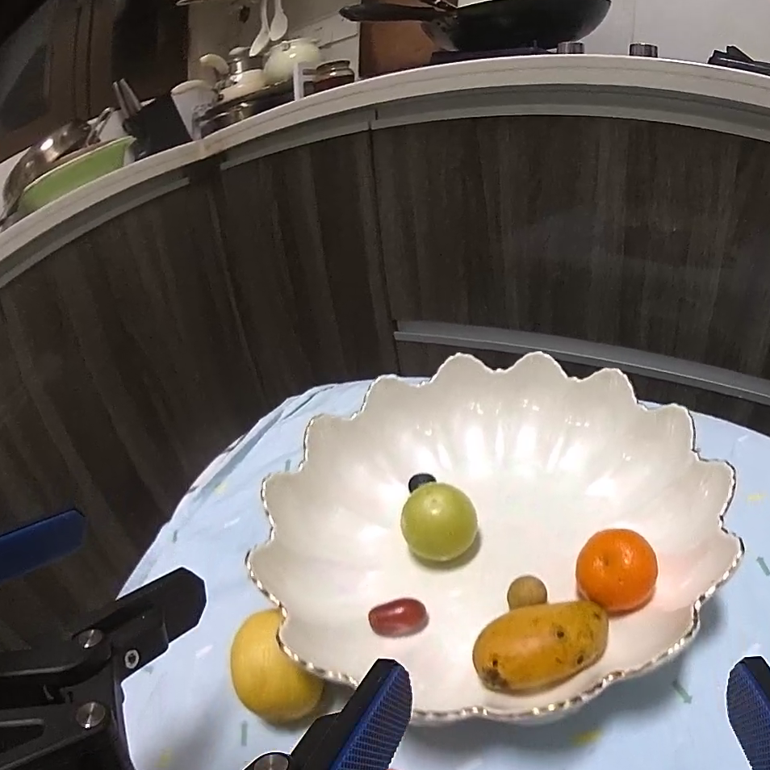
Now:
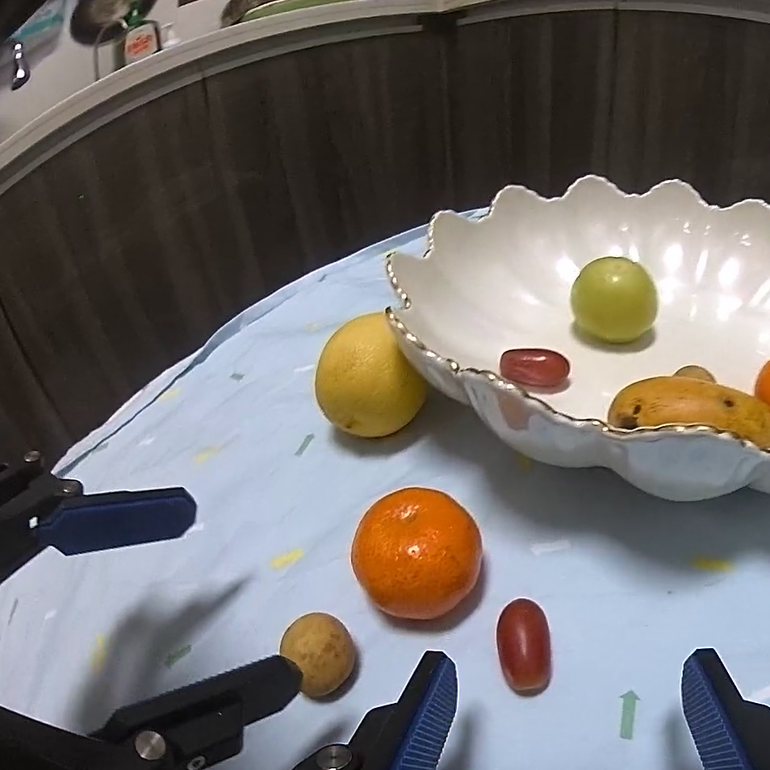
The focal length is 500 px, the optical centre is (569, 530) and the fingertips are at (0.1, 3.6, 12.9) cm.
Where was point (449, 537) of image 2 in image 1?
out of view
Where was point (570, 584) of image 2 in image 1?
out of view
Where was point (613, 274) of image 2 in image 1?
[431, 508]
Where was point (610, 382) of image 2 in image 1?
[461, 609]
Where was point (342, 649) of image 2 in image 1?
out of view
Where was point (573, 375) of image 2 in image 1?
[430, 613]
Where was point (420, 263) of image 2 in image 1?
[270, 549]
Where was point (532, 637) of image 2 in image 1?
out of view
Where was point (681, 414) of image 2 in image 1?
[529, 659]
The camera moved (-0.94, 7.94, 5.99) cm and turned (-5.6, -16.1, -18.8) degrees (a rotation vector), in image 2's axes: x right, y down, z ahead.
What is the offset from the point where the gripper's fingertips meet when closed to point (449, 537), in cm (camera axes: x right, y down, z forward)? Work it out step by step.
Match in image 1: out of view, so can't triangulate
Depth ≈ 15.4 cm
Right of the camera = (x − centre x) × depth / focal length = (449 − 569) × 15.4 / 500 = -3.7 cm
Down from the camera = (y − centre y) × depth / focal length = (537 − 530) × 15.4 / 500 = 0.2 cm
From the fingertips = (right, down, depth) − fingertips = (-3.7, 0.2, 15.4) − (0.1, 3.6, 12.9) = (-3.8, -3.4, 2.5) cm
Would closing now pinch that exact spot? no
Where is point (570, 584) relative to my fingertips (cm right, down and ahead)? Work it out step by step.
Match in image 1: out of view, so can't triangulate
Depth ≈ 18.0 cm
Right of the camera = (x − centre x) × depth / focal length = (570 − 569) × 18.0 / 500 = 0.0 cm
Down from the camera = (y − centre y) × depth / focal length = (584 − 530) × 18.0 / 500 = 1.9 cm
From the fingertips = (right, down, depth) − fingertips = (0.0, 1.9, 18.0) − (0.1, 3.6, 12.9) = (-0.1, -1.7, 5.1) cm
Would closing now pinch that exact spot? no
